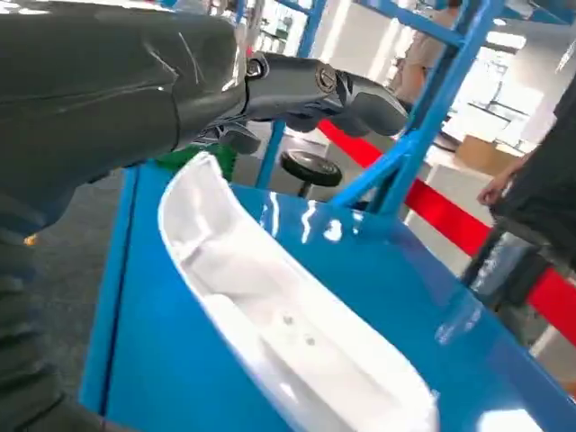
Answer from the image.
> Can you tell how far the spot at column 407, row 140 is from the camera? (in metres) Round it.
~0.54 metres.
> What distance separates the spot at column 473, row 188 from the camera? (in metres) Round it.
~1.38 metres.
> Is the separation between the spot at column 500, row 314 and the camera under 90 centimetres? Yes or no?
Yes.
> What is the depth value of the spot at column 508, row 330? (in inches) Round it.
~15 inches.
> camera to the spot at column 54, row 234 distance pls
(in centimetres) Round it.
~128 centimetres.
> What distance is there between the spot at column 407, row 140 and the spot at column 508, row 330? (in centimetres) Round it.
~28 centimetres.
